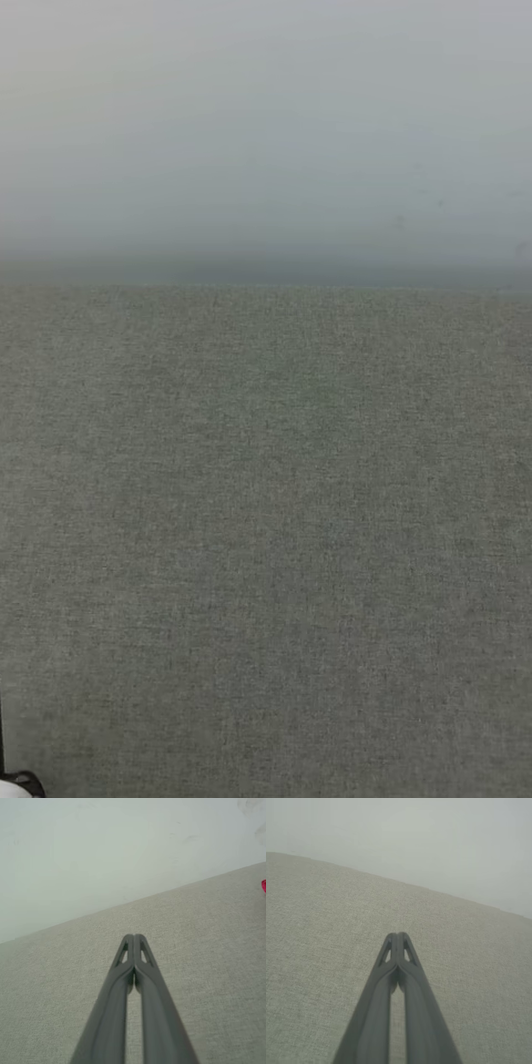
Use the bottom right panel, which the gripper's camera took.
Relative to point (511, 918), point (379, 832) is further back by 0.14 m.
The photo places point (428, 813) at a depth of 0.53 m.
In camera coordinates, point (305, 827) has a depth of 0.59 m.
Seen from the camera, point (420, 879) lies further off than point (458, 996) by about 0.43 m.
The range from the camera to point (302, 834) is 0.61 m.
